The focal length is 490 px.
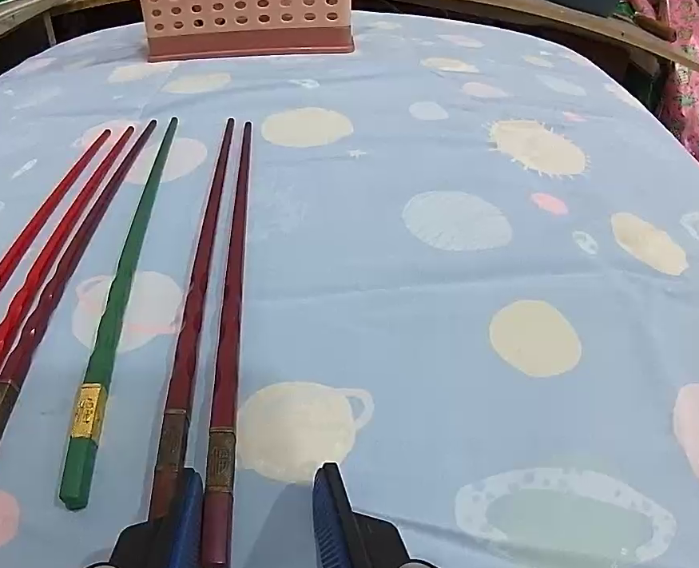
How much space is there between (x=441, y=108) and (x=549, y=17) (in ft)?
1.67

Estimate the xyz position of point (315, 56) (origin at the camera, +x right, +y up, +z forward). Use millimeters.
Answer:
(-20, 188, 377)

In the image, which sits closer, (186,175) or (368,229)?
(368,229)

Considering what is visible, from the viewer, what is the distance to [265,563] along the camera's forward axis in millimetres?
106

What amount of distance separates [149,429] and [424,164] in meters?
0.18

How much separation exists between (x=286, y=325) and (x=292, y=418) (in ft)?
0.12

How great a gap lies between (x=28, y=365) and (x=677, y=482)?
0.23m

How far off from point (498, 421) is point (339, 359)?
0.05 m

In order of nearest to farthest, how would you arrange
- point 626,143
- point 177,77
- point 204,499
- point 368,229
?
point 204,499 → point 368,229 → point 626,143 → point 177,77

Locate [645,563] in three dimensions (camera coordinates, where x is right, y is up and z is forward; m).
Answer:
(0.091, -0.074, 0.108)

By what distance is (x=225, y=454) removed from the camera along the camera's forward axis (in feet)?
0.41

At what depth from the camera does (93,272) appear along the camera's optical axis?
18.0 cm

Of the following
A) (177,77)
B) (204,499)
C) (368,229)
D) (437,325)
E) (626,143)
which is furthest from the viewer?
(177,77)

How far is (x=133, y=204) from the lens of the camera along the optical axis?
8.52 inches

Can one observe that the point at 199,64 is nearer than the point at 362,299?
No

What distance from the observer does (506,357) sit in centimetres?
16.0

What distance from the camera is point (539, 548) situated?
0.11 metres

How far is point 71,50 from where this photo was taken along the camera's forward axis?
46.0cm

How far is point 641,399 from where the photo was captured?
5.91 inches

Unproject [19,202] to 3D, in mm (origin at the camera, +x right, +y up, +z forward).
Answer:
(-173, 51, 221)

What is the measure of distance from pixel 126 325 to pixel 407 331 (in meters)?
0.10

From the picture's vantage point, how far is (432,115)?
0.30 meters

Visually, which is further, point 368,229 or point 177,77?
point 177,77
